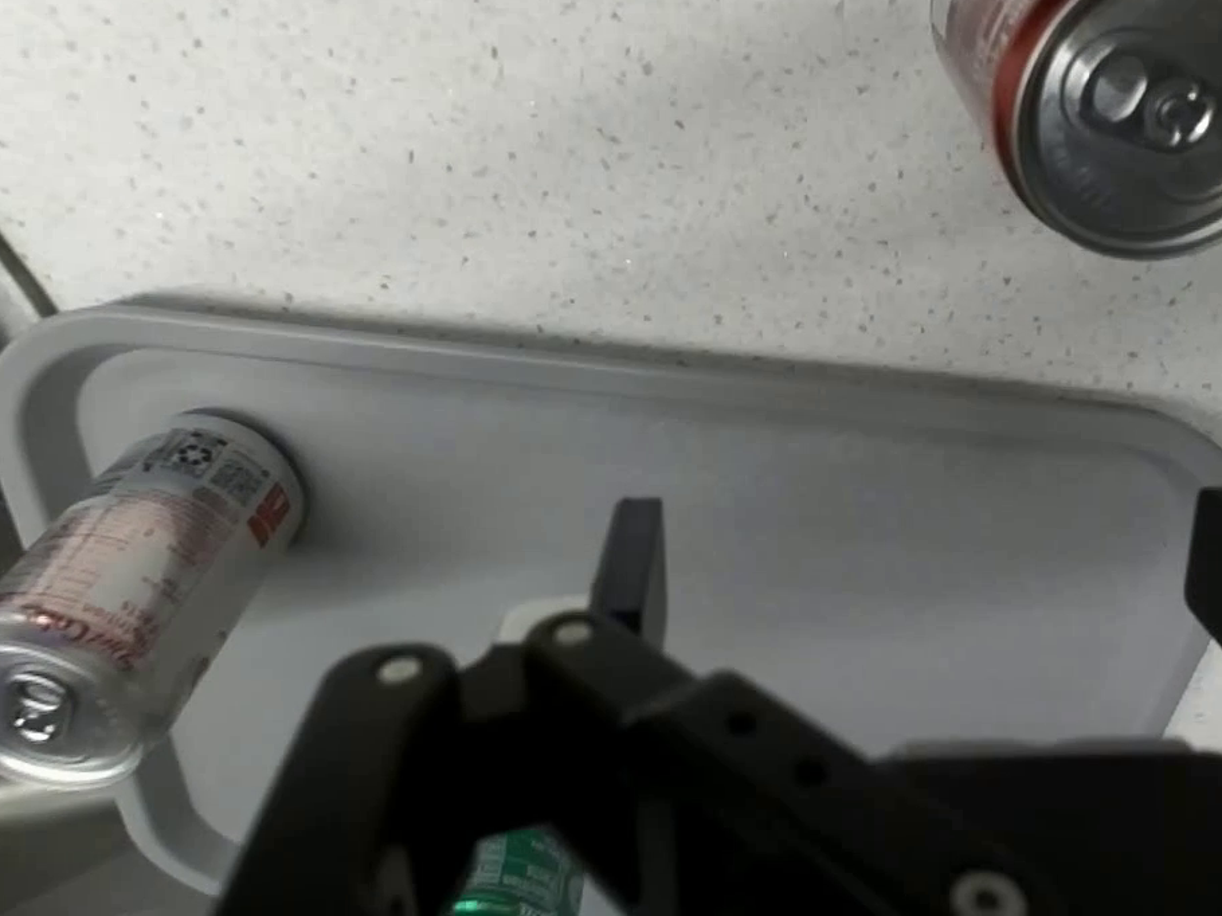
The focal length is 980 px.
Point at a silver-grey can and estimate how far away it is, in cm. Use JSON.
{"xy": [143, 580], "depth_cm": 26.1}
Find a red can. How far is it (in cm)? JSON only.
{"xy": [1164, 97], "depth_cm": 16.5}
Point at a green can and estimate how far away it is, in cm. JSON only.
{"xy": [523, 871], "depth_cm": 31.7}
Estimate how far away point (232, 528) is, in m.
0.29
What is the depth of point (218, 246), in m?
0.30
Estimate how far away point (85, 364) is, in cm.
30.9
